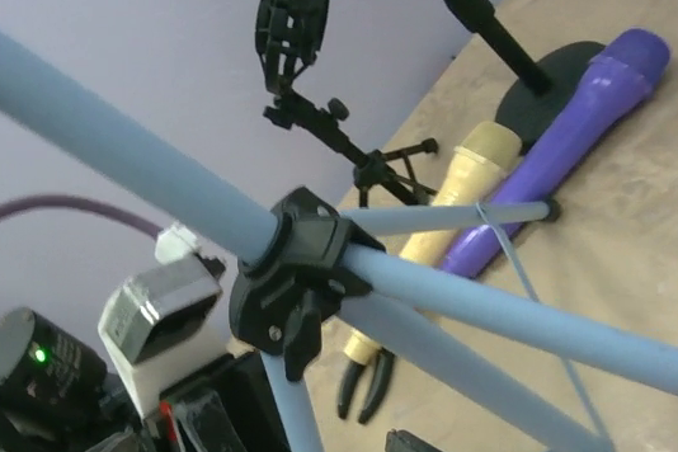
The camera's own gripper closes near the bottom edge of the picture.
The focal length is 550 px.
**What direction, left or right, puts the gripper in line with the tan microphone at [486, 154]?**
right

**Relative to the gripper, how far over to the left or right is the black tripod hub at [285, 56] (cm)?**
right: 1.8 centimetres

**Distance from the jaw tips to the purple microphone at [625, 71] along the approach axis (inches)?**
12.6 inches

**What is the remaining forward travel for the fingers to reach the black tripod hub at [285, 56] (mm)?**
353 millimetres

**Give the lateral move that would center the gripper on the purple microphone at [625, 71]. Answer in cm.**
right: 26.4 centimetres

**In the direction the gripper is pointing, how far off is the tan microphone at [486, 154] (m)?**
0.326 metres

